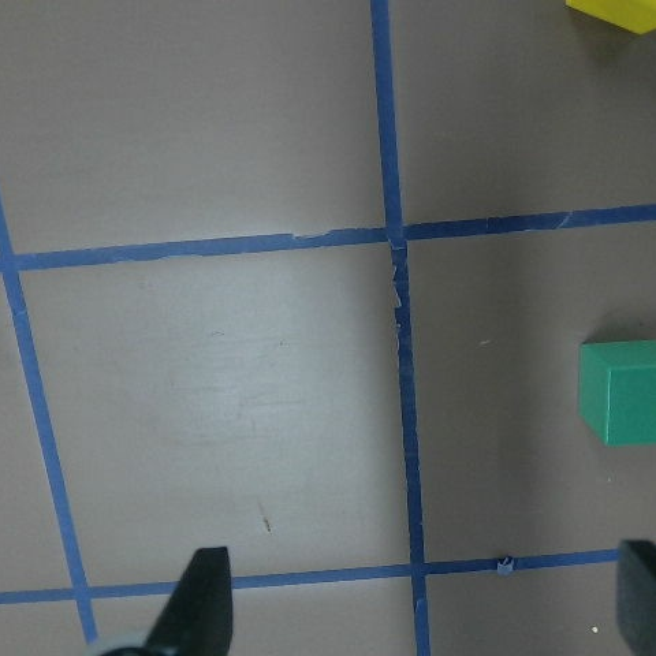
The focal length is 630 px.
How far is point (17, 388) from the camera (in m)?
0.411
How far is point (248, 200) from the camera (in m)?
0.381
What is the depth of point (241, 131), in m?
0.370
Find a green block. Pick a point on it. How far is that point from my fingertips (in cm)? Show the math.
Where the fingertips would meet: at (419, 557), depth: about 16.0 cm
Green block: at (634, 383), depth: about 36.1 cm
Ahead = object depth - fingertip depth = 36.1 - 16.0 = 20.1 cm
Right of the fingertips: about 13.8 cm
Down from the fingertips: about -2.7 cm
Total distance = sqrt(ahead^2 + right^2 + down^2) = sqrt(20.1^2 + 13.8^2 + (-2.7)^2) = 24.5 cm
